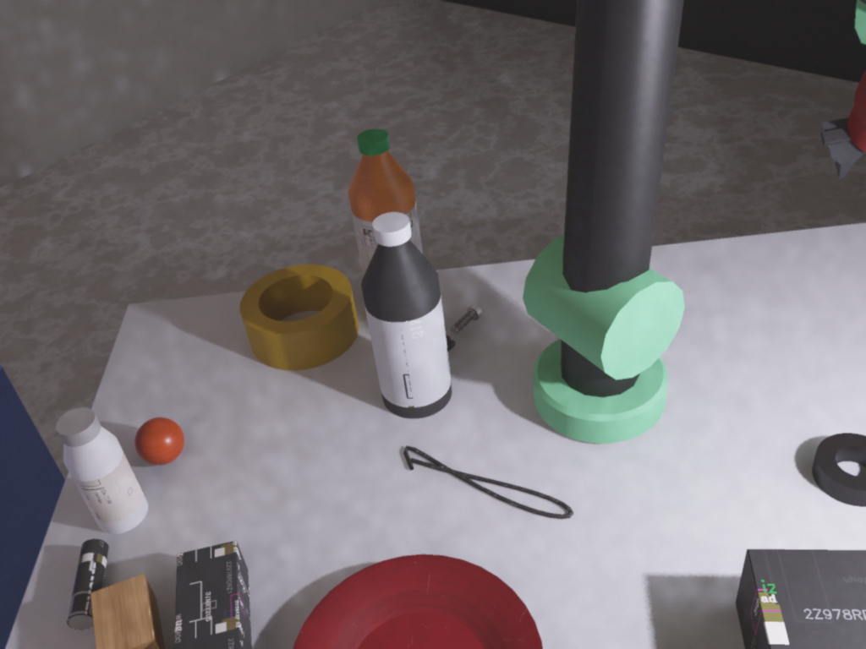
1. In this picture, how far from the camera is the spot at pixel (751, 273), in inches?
36.0 inches.
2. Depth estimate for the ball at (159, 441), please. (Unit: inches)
29.9 inches.
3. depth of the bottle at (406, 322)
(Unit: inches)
28.6 inches.
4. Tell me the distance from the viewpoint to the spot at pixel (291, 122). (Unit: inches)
119.5 inches.
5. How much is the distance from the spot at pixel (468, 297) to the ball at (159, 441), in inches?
13.8 inches.
